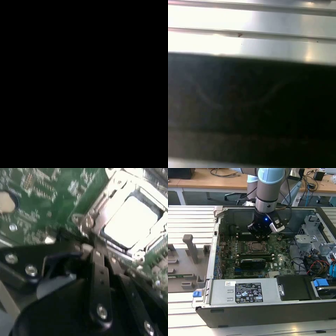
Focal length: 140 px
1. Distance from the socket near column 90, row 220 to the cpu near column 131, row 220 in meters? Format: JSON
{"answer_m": 0.040}
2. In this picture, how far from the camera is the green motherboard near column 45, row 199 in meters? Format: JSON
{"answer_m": 0.137}
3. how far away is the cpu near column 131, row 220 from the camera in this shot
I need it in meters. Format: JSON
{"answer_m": 0.137}
